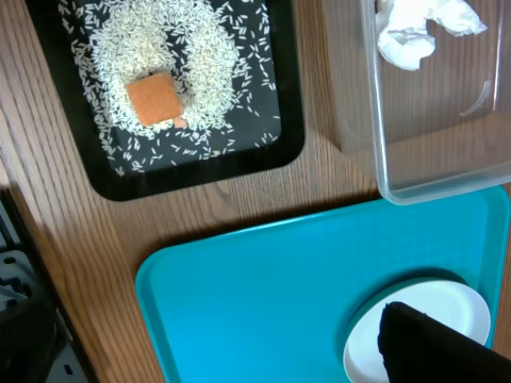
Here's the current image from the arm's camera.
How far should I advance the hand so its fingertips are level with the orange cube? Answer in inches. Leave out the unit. 8.5
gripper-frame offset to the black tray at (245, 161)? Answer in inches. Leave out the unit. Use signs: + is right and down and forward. (1.0, 1.8, 9.3)
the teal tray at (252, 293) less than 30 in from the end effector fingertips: Yep
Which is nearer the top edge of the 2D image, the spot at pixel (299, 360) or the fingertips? The fingertips
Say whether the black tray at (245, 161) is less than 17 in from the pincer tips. Yep
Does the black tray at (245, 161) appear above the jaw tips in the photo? Yep
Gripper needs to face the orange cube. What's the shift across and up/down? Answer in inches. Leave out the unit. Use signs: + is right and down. (-2.0, -0.7)
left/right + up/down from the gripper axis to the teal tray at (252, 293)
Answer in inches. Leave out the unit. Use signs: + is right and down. (1.6, 8.0)
